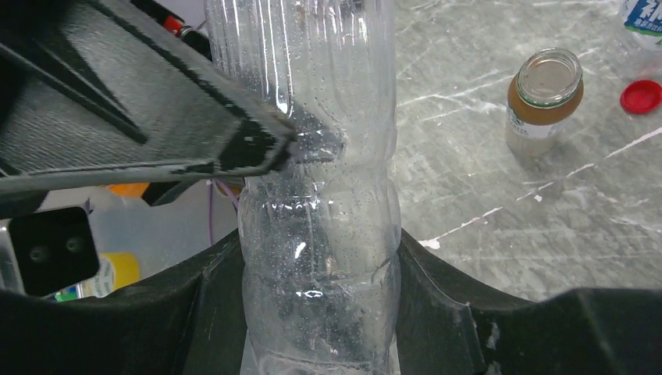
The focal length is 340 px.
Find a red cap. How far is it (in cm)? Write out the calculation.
Location: (642, 94)
Endpoints: (640, 80), (640, 113)
Span in the image = 113 − 80 = 33 px
True span ≈ 3.3 cm
Distance = focal length × true span / span in the image = 340 × 3.3 / 33 = 34.0 cm
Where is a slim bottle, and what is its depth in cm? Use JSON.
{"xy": [307, 50], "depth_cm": 9.5}
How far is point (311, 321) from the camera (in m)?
0.110
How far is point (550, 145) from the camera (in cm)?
34.9
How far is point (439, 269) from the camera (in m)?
0.091
